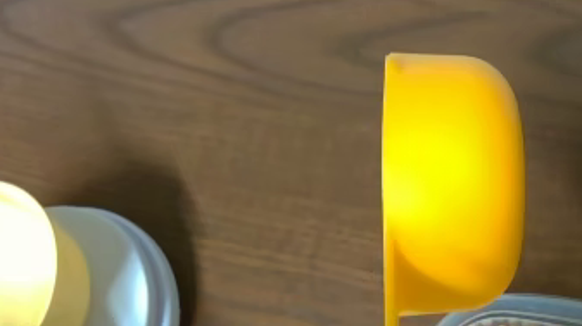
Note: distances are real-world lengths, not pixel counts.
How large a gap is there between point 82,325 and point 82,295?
1.7 centimetres

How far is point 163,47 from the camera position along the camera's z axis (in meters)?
0.454

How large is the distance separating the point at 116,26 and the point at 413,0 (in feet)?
0.764

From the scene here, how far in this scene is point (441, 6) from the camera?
0.401m

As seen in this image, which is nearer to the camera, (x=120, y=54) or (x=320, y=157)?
(x=320, y=157)

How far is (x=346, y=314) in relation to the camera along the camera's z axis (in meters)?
0.323

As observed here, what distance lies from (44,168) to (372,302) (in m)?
0.260

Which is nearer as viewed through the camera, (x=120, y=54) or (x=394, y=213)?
(x=394, y=213)

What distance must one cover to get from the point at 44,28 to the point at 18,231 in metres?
0.218

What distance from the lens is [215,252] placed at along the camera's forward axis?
36.5cm

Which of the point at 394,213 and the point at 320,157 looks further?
the point at 320,157

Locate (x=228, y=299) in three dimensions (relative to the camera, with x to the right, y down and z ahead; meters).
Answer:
(-0.037, 0.084, 0.348)

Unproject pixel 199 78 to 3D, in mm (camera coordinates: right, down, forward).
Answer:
(-64, -60, 431)

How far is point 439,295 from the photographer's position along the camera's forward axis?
0.099 m

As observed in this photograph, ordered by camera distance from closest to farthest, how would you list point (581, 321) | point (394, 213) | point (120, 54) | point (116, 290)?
point (394, 213)
point (581, 321)
point (116, 290)
point (120, 54)

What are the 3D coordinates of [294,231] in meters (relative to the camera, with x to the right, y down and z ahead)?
(0.003, 0.044, 0.356)

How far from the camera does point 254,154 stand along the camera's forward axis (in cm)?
38.9

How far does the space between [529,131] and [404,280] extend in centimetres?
27.9

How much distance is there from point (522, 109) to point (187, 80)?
239 millimetres

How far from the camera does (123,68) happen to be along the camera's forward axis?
0.456 meters

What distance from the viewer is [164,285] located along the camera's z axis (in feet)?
1.117

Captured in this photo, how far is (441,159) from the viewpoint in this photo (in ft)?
0.319

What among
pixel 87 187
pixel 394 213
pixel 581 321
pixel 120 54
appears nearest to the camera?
pixel 394 213
